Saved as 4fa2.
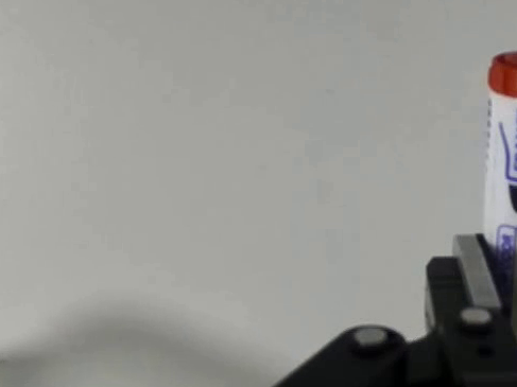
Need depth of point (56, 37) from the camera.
The depth is 227 mm.

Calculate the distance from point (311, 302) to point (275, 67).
About 74 mm, straight-line.

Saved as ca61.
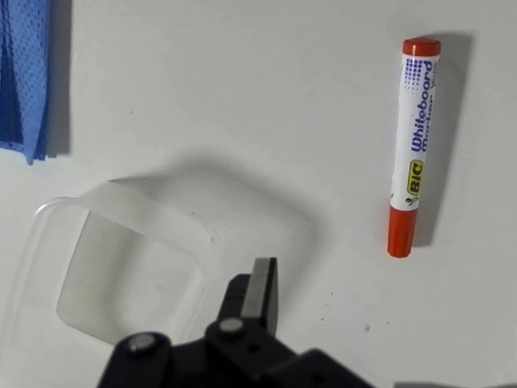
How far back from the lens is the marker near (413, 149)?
Estimated at 291 mm.

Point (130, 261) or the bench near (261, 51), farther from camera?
Probably point (130, 261).

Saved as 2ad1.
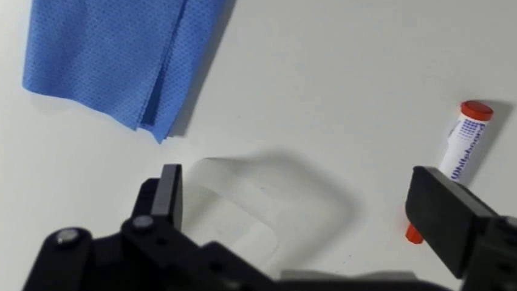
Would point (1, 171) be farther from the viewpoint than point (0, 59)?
Yes

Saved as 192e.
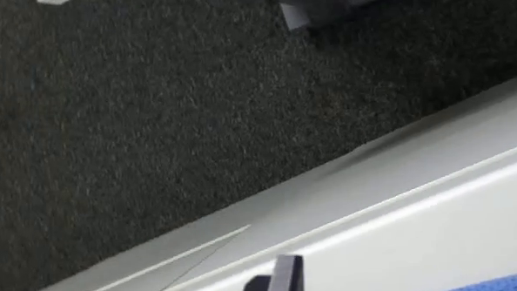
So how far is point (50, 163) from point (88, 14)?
Approximately 324 mm.

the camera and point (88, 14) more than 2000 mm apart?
No

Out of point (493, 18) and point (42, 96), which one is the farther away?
The more distant is point (42, 96).

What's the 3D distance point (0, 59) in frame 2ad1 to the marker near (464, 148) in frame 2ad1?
It's about 375 mm.

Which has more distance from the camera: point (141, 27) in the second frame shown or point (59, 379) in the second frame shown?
Point (59, 379) in the second frame shown.

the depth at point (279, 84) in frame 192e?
1220 mm.

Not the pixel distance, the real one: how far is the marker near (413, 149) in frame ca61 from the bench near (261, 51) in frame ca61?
They're about 102 mm apart.

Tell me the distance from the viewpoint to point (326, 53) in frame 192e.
About 1180 mm from the camera.

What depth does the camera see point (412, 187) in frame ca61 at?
That's 301 mm.

